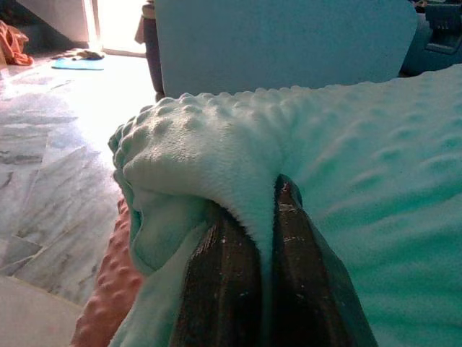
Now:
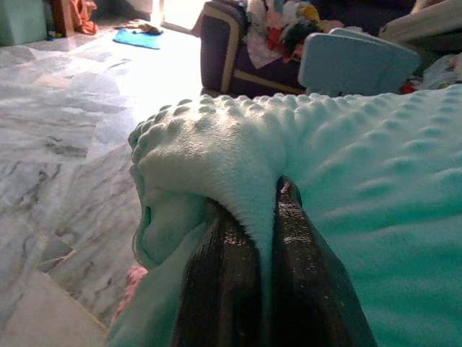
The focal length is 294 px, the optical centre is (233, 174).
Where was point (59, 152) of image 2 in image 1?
[8, 162]
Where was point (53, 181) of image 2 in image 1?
[5, 188]
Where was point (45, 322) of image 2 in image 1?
[18, 327]
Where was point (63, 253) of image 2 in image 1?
[31, 252]
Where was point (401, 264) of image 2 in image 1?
moved
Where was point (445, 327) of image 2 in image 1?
moved
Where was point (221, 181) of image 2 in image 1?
moved
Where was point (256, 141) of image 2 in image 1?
moved
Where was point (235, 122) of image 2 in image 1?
moved
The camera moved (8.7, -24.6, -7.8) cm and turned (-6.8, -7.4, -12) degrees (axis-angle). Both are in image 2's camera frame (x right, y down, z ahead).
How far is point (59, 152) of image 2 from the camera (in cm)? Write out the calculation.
In image 1: (8, 162)
Lens distortion: small
With the camera's turn undone = (8, 162) rotated by (6.8, 7.4, 12) degrees = (69, 89)
Disparity in y = 89 - 152 = -63 px
Pixels from centre = 89 - 174 = -85 px
Depth = (focal length · move down - pixels from centre · move ahead) / disparity = (294 · (-24.6) - (-85) · (-7.8)) / (-63) = (-7232.4 - 663) / (-63) = -7895.4 / (-63) = 125.3 cm
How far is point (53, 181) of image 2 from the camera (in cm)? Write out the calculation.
In image 1: (5, 188)
Lens distortion: small
With the camera's turn undone = (5, 188) rotated by (6.8, 7.4, 12) degrees = (64, 113)
Disparity in y = 113 - 181 = -68 px
Pixels from centre = 113 - 174 = -61 px
Depth = (focal length · move down - pixels from centre · move ahead) / disparity = (294 · (-24.6) - (-61) · (-7.8)) / (-68) = (-7232.4 - 475.8) / (-68) = -7708.2 / (-68) = 113.4 cm
